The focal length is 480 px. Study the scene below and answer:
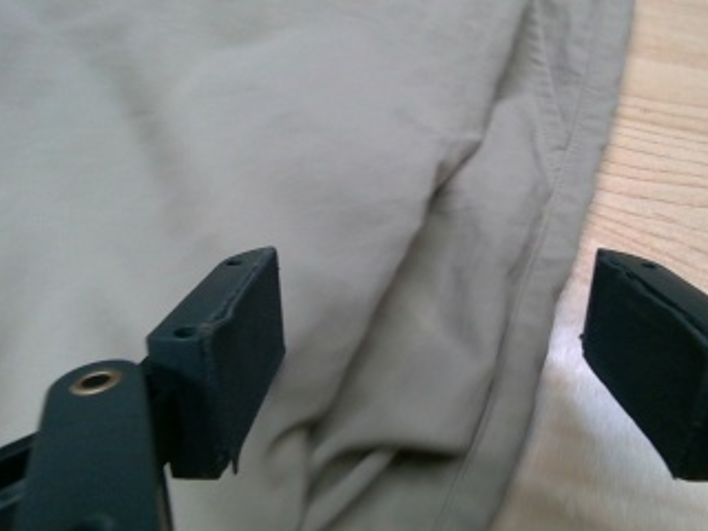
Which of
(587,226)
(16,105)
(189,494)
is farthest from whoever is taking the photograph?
(16,105)

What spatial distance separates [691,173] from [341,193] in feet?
0.348

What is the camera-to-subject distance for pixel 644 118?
0.489 feet

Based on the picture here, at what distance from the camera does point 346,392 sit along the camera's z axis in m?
0.121

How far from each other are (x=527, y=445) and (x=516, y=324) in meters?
0.030

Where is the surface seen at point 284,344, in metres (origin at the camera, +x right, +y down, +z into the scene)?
(-0.015, 0.017, 0.105)

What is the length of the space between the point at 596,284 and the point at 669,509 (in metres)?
0.054

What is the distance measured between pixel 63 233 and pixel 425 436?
126mm

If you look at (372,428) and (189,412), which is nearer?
(189,412)

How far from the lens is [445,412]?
0.115 m

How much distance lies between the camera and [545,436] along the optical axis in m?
0.109

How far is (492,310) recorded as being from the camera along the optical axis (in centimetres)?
12.6

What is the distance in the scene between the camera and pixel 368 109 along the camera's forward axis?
0.169 m

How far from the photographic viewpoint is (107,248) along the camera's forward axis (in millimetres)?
148

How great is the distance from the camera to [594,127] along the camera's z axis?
0.151 metres

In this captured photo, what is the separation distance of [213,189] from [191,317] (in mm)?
93

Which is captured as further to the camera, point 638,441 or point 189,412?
point 638,441

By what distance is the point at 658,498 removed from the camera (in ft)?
0.323

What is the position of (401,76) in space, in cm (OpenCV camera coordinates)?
(1.8, -7.0, 17.6)

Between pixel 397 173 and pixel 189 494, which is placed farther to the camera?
pixel 397 173

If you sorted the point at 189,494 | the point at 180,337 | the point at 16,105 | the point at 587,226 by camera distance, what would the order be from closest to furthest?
the point at 180,337 → the point at 189,494 → the point at 587,226 → the point at 16,105

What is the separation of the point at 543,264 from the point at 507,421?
0.147 ft

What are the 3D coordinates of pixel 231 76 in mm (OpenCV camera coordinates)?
(-47, -73, 190)
